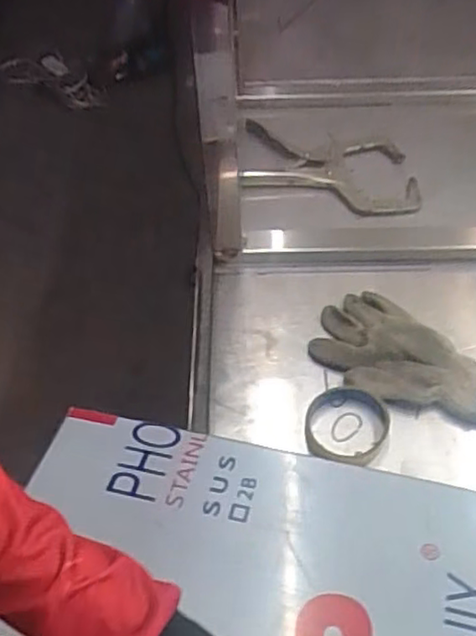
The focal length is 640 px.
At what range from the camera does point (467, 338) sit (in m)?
0.700

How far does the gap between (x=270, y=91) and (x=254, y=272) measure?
38.7 centimetres

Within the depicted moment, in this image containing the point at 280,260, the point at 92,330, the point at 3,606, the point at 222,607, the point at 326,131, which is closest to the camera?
the point at 3,606

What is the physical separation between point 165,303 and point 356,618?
1633mm

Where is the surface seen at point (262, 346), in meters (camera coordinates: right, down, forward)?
(0.027, 0.032, 0.703)

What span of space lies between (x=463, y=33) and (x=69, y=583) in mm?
926

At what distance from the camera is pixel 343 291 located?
2.461ft

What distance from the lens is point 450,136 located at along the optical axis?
0.913m

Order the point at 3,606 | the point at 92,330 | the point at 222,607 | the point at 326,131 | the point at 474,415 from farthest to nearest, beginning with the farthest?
the point at 92,330, the point at 326,131, the point at 474,415, the point at 222,607, the point at 3,606

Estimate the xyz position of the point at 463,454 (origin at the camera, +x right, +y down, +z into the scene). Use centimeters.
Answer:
(21.9, 13.2, 60.9)

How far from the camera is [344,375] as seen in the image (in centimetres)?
66.6

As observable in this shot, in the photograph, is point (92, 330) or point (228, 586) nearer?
point (228, 586)

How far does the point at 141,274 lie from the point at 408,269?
4.666 ft

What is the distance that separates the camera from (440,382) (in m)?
0.637

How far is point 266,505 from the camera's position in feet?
1.860

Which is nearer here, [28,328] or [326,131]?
[326,131]

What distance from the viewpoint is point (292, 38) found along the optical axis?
3.449 feet

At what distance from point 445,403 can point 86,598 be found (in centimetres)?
40.7

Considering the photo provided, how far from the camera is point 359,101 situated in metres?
0.991

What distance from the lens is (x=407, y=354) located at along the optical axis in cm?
65.8

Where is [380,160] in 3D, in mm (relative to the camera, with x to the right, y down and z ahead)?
(201, -221, 910)

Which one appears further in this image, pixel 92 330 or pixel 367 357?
pixel 92 330

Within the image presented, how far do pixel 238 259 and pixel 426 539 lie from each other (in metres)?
0.393
